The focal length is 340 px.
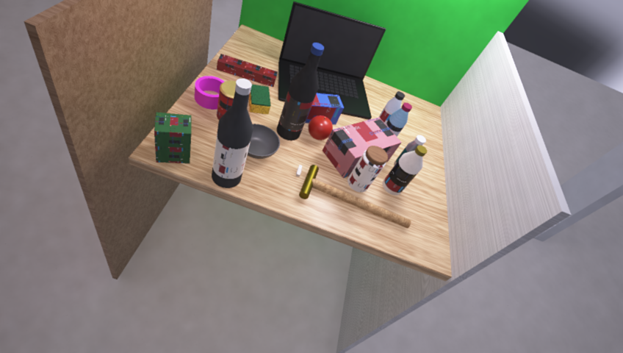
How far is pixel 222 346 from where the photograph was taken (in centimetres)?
143.5

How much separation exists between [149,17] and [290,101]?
460 mm

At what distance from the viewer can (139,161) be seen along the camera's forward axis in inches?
33.14

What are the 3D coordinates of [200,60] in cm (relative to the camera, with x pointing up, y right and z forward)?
(49.5, -47.6, 145.9)

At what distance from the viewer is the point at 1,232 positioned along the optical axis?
1.45 m

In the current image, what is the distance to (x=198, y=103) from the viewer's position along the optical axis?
1017mm

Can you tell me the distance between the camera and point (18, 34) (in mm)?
2163

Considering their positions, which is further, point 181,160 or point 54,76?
point 181,160

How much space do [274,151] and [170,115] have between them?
28.7cm

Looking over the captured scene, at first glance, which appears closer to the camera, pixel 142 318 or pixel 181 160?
pixel 181 160

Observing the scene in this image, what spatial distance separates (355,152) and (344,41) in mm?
513

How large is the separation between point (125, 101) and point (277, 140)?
45.8 cm

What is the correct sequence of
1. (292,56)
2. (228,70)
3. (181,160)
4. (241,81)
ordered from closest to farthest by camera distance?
(241,81) → (181,160) → (228,70) → (292,56)

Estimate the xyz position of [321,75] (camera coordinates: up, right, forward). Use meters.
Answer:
(0.383, 0.038, 1.292)

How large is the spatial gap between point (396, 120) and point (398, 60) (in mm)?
393

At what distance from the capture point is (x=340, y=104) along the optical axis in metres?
1.11

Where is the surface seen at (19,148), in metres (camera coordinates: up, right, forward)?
(0.141, -1.457, 1.700)

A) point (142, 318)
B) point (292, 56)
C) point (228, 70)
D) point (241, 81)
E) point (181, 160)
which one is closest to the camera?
point (241, 81)

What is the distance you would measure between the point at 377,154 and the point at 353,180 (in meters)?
0.11

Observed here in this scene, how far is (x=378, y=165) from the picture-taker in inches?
35.55

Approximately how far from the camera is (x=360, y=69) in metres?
1.33

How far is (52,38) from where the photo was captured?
0.65 meters
